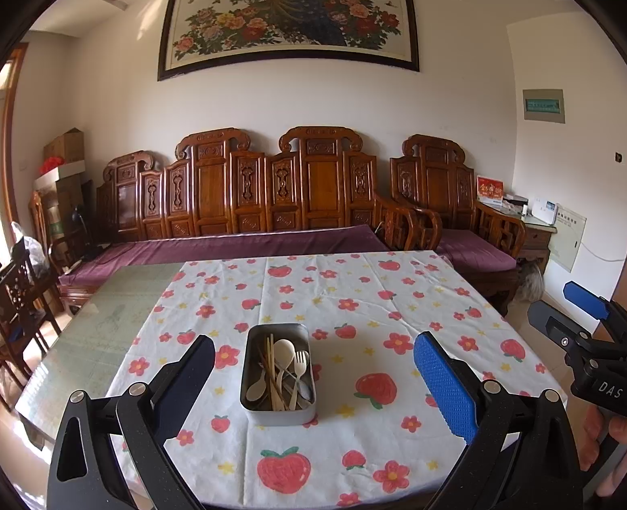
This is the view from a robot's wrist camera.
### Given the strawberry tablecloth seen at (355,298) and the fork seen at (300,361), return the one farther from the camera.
the strawberry tablecloth

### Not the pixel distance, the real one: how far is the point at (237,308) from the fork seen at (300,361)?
0.27 meters

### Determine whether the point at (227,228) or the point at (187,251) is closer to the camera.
the point at (187,251)

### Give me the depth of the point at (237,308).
0.64 meters

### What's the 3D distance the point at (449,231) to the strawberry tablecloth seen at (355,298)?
1.17 meters

